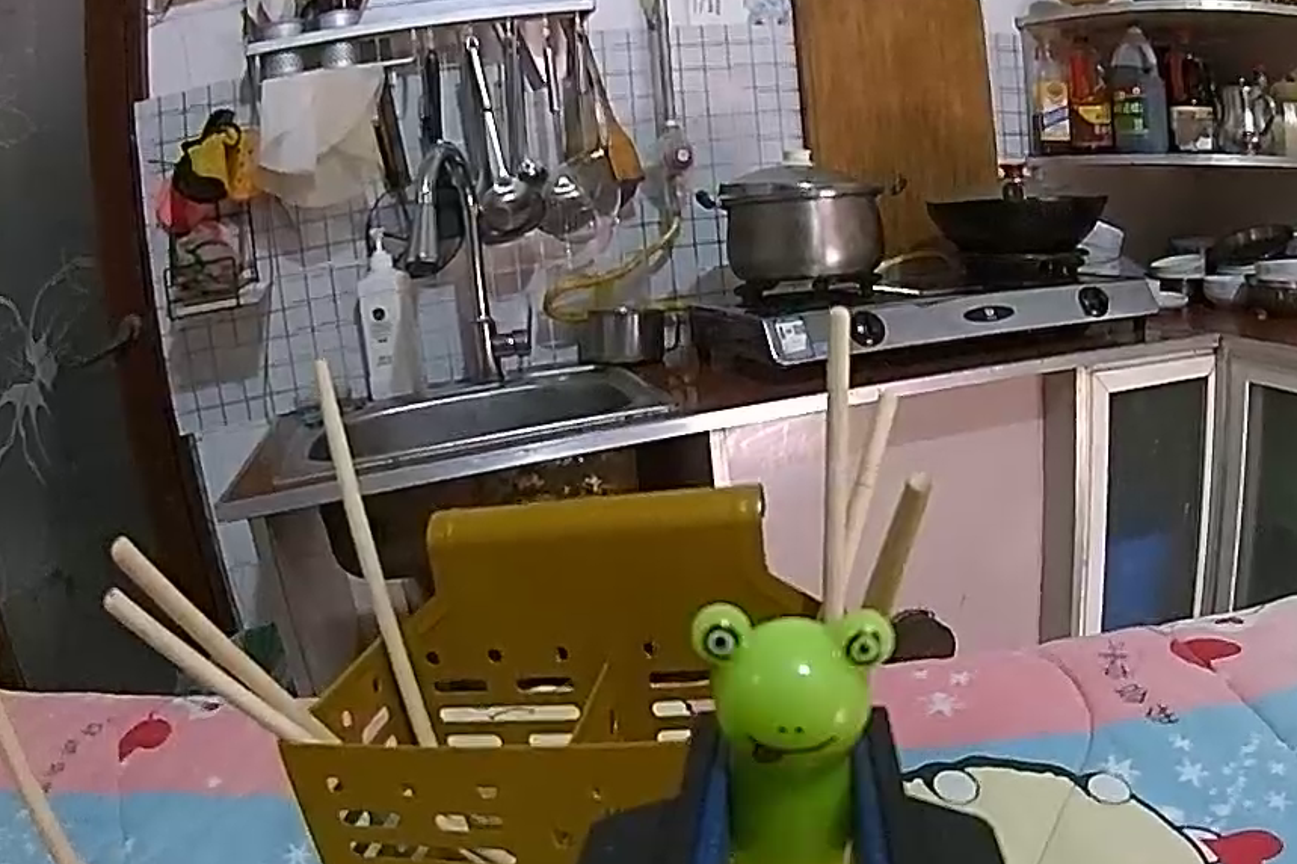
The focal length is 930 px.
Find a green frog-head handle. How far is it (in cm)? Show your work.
Pixel: (785, 683)
Endpoints: (785, 771), (793, 617)
Size in the image = √((793 - 785)² + (771 - 617)²) = 154 px
Real size ≈ 1.8 cm
Depth = focal length × real size / size in the image = 930 × 1.8 / 154 = 10.9 cm
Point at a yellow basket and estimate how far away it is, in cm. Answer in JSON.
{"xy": [559, 675], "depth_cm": 28.5}
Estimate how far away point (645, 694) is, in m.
0.285
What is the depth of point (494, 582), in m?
0.277
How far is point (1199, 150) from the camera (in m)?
1.657
